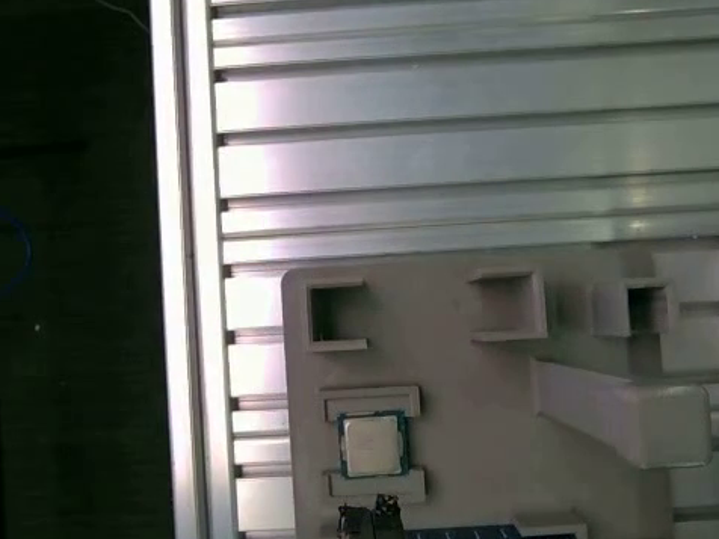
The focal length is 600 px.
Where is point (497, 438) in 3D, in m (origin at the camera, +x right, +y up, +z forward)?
(0.080, -0.098, 0.346)

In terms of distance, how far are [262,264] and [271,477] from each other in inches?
5.03

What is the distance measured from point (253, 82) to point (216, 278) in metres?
0.12

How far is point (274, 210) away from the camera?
1.191 feet

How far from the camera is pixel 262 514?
0.35 metres

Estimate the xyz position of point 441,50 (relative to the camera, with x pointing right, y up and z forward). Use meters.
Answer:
(0.050, 0.133, 0.372)

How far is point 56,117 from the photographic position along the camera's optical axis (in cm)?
124.6

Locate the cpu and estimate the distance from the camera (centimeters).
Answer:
[372,446], 33.1 centimeters

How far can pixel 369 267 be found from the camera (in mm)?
354

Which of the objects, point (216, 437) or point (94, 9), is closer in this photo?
point (216, 437)

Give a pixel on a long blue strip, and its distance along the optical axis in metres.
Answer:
(458, 538), 0.327 metres

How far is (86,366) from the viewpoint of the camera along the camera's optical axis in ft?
3.94

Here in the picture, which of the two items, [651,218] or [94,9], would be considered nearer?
[651,218]

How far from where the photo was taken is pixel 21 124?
49.02 inches

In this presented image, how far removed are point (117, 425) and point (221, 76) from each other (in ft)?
3.33

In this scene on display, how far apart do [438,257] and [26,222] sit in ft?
3.77

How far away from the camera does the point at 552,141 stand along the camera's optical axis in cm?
36.8

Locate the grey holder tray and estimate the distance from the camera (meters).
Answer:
(488,411), 0.347 meters

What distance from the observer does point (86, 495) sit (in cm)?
117.5

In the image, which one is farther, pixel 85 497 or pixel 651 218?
pixel 85 497
